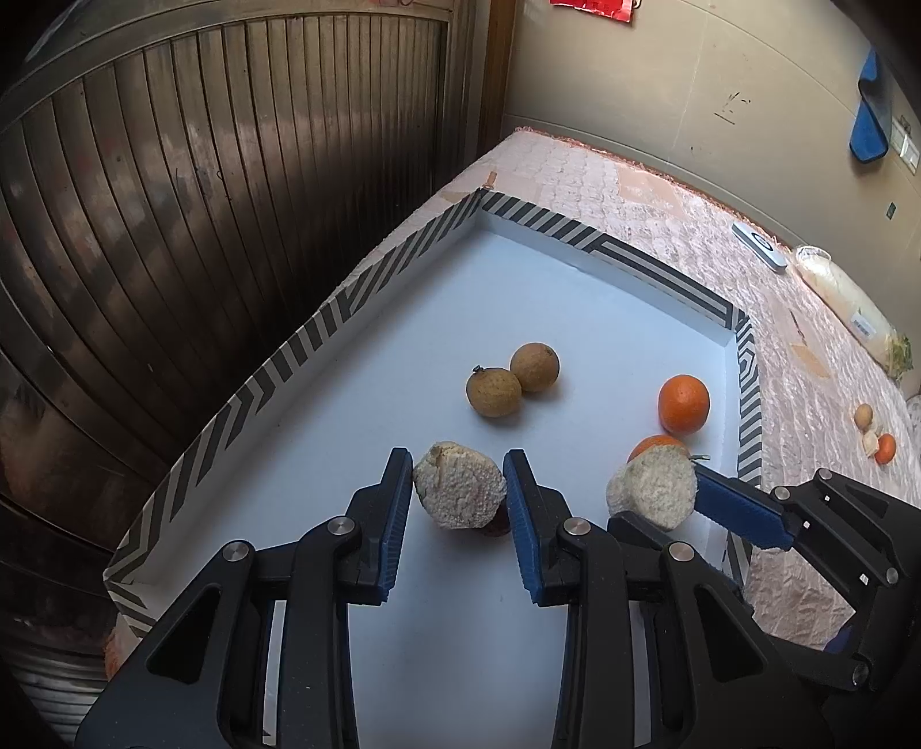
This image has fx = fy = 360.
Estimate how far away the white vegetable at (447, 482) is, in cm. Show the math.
Actual size ~ 3.0 cm
Opposite edges: (416, 465), (496, 509)
Size in the image = sqrt((496 - 416)**2 + (509 - 465)**2) = 91 px
Distance from the camera = focal length * actual size / size in the image = 360 * 3.0 / 91 = 11.9 cm
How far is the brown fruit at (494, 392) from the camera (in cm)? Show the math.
Actual size ~ 2.4 cm
Opposite edges: (466, 391), (521, 394)
Size in the image = sqrt((521 - 466)**2 + (394 - 391)**2) = 55 px
Distance from the camera = focal length * actual size / size in the image = 360 * 2.4 / 55 = 15.7 cm
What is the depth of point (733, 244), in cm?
33.8
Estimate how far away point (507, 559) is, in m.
0.129
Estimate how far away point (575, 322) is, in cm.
20.9
